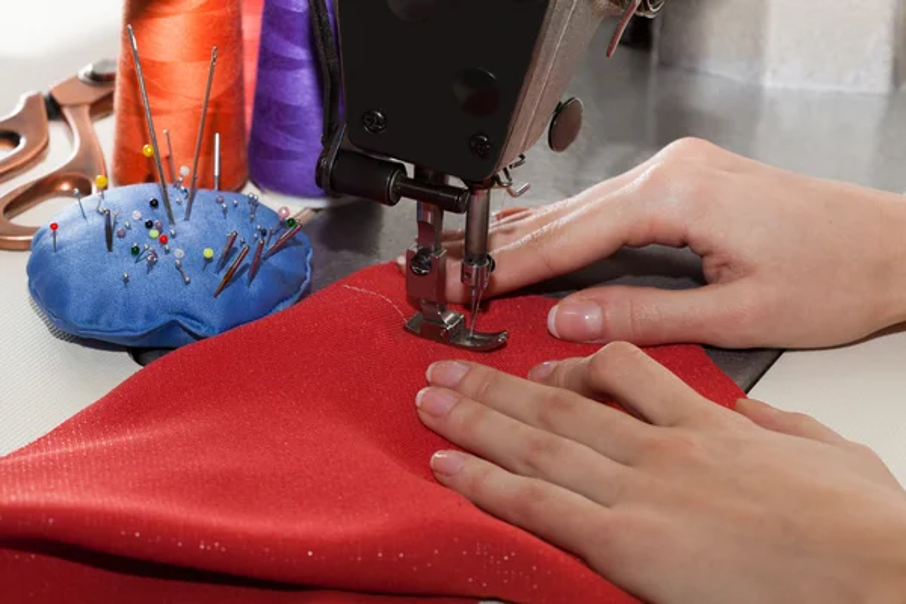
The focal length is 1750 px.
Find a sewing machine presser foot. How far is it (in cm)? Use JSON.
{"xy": [437, 307], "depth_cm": 55.6}
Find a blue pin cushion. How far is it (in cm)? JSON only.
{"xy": [160, 284], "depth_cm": 56.1}
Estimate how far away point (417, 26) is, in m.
0.500
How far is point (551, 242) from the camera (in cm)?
58.2
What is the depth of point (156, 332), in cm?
56.0
